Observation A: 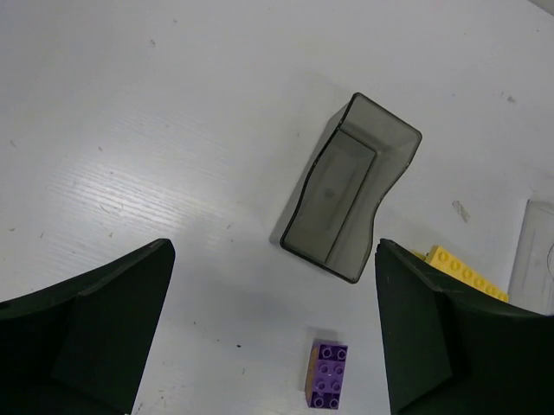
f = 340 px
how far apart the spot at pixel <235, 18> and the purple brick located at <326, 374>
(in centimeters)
37.6 centimeters

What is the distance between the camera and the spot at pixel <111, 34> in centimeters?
32.3 centimeters

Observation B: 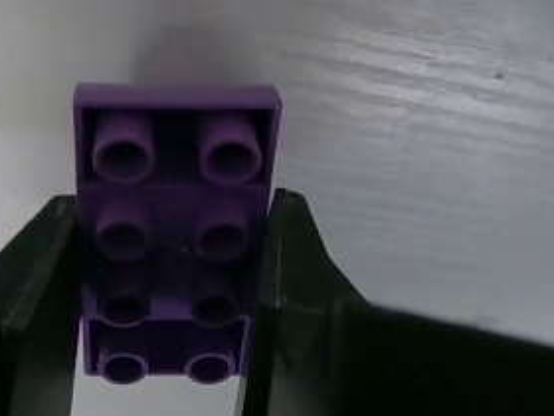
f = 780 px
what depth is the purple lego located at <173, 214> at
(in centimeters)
13.6 centimeters

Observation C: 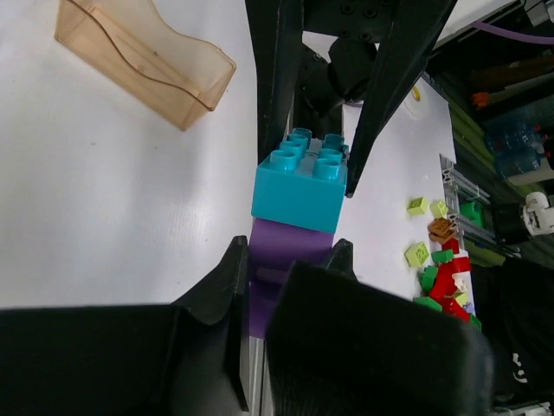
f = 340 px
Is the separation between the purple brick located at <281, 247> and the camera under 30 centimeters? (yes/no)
yes

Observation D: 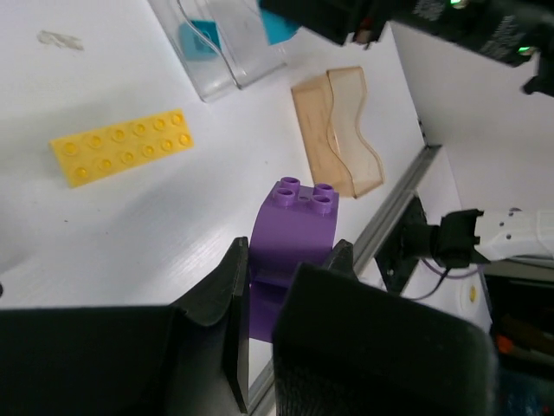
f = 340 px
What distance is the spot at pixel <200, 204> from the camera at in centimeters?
35.0 centimeters

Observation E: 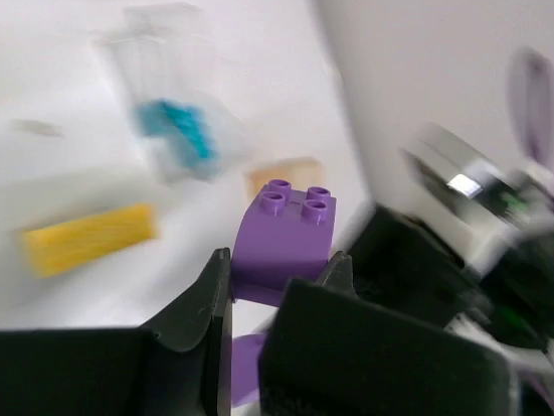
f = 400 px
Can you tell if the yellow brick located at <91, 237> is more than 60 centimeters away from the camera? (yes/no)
no

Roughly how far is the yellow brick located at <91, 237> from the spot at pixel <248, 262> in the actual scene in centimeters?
18.8 centimeters

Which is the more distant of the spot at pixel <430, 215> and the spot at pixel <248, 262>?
the spot at pixel <430, 215>

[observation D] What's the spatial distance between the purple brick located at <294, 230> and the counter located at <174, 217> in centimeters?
22.3 centimeters

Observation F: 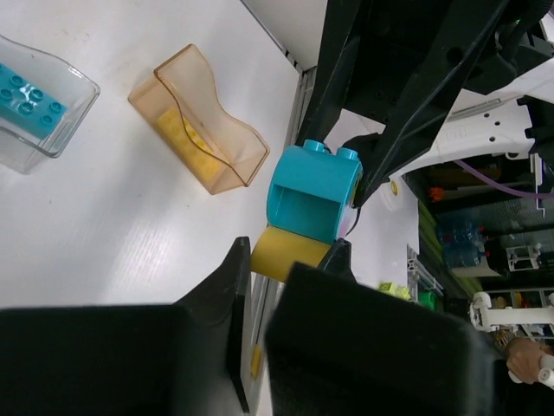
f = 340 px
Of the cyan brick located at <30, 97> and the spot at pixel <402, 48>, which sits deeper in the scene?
the cyan brick located at <30, 97>

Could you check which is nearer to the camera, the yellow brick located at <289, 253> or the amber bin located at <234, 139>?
the yellow brick

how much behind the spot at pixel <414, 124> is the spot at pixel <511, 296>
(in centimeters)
442.7 centimeters

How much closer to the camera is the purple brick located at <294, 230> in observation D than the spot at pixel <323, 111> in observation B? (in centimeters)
2.8 centimeters

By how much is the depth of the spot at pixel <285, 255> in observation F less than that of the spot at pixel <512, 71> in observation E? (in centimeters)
52.0 centimeters

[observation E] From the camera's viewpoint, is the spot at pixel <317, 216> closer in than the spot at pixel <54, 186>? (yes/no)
yes

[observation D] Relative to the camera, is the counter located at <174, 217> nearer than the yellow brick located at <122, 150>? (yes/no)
no

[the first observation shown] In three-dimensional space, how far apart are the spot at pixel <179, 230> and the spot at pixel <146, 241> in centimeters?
3.2 centimeters

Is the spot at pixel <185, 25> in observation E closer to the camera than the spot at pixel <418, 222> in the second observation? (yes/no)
no

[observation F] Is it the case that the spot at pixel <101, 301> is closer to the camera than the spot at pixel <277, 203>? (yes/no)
no

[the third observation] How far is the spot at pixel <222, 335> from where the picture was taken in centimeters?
6.0 centimeters

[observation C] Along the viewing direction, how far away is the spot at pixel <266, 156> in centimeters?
14.4 centimeters

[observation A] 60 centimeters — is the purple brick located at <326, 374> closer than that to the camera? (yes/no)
yes

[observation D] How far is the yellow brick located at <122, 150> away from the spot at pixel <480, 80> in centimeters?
69.1 centimeters

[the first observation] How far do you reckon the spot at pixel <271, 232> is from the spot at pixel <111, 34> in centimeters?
24.7 centimeters

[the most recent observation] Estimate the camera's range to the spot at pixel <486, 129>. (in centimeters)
45.4 centimeters

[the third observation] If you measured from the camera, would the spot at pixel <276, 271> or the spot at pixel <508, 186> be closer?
the spot at pixel <276, 271>

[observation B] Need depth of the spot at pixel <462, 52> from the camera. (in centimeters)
15.6 centimeters

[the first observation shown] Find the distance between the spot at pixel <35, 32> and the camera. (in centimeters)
30.7 centimeters

